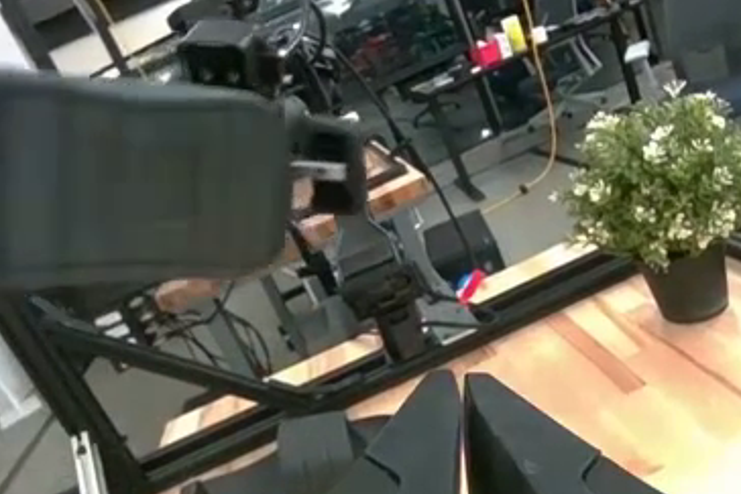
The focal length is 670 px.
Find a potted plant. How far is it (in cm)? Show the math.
Position in the image: (670, 183)
Opposite edges: (635, 261), (713, 96)
Size in the image = √((713 − 635)² + (261 − 96)²) = 183 px
True size ≈ 15.8 cm
Depth = focal length × true size / size in the image = 670 × 15.8 / 183 = 57.8 cm
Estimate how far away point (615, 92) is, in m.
4.618
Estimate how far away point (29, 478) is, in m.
3.088
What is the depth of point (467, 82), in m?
4.588
